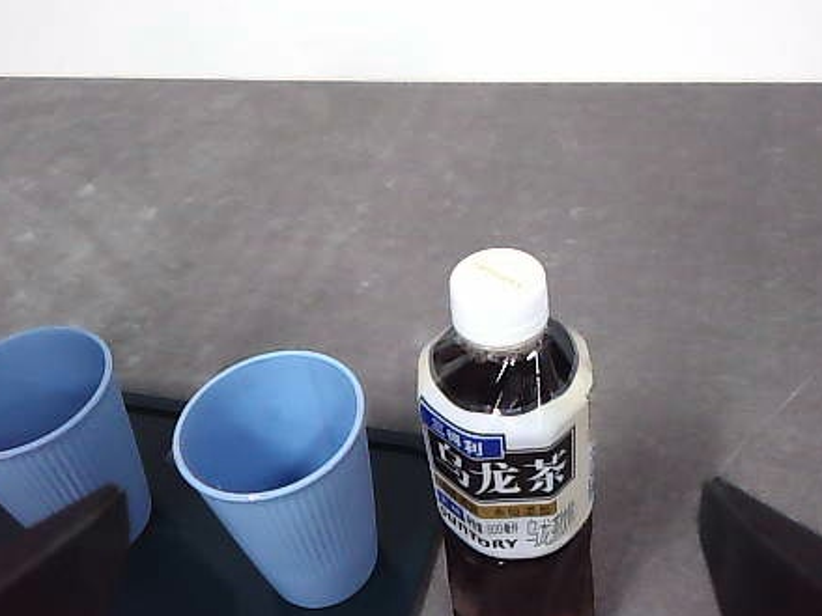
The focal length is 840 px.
**What would you say the width of the cap at [499, 282] is?
1. 5.8 centimetres
2. 2.9 centimetres**
2

**Given the cap at [499, 282] and the blue cup at [271, 448], return the one farther from the camera.
1. the cap
2. the blue cup**
2

**Quick one: depth of the bottle at [507, 374]?
1. 12.9 centimetres
2. 26.9 centimetres**
2

**Measure how far the bottle at [507, 374] and the cap at [499, 282] are from each other.
1. 1.8 centimetres
2. 3.0 centimetres**
2

